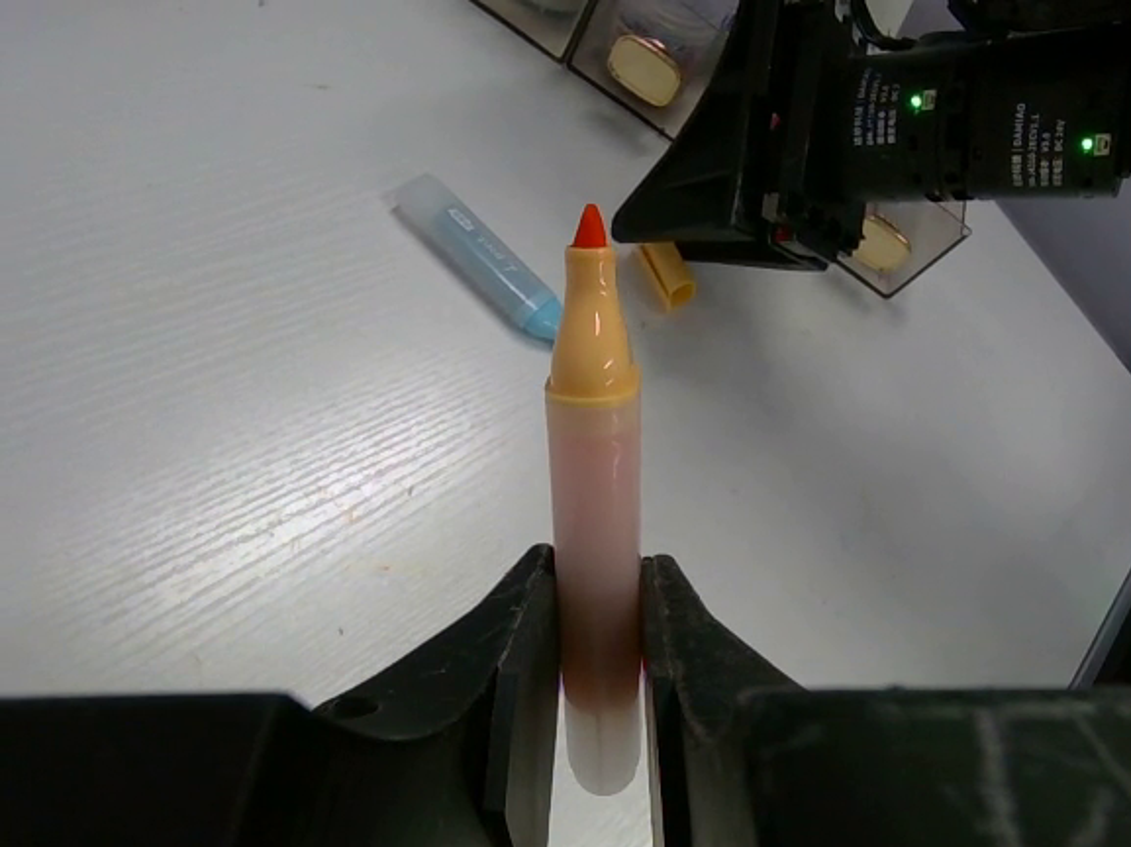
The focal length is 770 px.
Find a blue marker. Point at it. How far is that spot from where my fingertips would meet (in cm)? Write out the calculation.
Where the fingertips would meet: pixel (602, 565), depth ≈ 14.9 cm
Blue marker: pixel (428, 206), depth ≈ 32.7 cm
Forward = object depth - fingertip depth = 32.7 - 14.9 = 17.8 cm
Right of the fingertips ≈ -8.2 cm
Down from the fingertips ≈ -13.4 cm
Distance = √(forward² + right² + down²) = √(17.8² + (-8.2)² + (-13.4)²) = 23.7 cm
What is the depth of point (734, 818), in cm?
3.1
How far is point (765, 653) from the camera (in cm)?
32.8
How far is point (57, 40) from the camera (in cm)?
29.0
